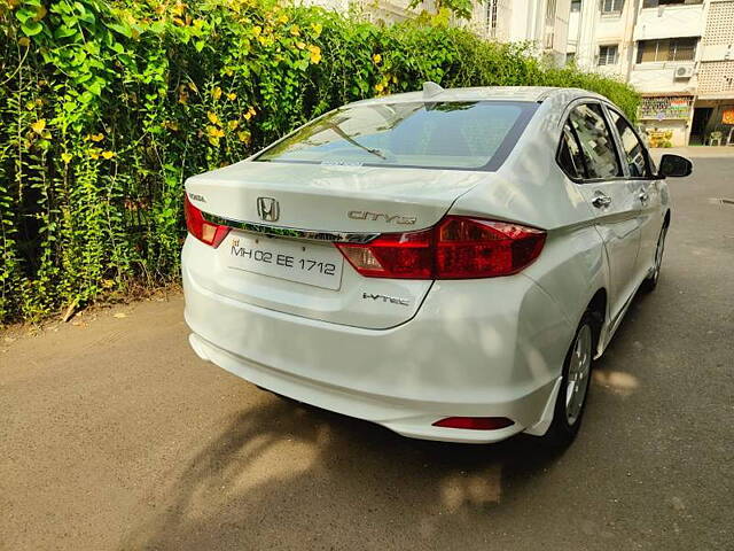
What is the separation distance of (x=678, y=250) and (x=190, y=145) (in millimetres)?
5528

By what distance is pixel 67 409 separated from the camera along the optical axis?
2.93 meters

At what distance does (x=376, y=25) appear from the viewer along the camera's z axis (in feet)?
20.4

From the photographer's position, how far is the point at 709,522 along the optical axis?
207cm

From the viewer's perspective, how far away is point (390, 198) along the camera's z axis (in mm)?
1875

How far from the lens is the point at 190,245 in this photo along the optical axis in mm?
2596

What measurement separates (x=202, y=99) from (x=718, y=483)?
13.5 feet

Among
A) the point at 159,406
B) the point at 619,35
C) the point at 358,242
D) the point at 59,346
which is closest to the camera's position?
the point at 358,242

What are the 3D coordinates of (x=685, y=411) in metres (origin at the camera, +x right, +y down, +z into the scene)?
(1.68, 0.72, 2.86)

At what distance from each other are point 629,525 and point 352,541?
3.48 ft

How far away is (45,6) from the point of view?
3.33 metres

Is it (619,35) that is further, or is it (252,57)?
(619,35)

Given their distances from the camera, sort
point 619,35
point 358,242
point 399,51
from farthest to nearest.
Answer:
point 619,35 → point 399,51 → point 358,242

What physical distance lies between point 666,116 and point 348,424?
135ft

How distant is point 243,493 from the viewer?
2.29 metres

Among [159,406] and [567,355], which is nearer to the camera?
[567,355]

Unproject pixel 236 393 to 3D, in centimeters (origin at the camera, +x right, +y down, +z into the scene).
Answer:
(-74, 67, 308)

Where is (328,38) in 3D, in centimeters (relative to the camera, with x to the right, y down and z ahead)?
(-37, -228, 520)

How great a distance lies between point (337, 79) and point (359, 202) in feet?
12.8

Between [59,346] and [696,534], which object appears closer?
[696,534]

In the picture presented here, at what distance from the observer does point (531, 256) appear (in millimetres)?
1936

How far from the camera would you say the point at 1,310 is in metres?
3.70

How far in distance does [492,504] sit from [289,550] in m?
0.83
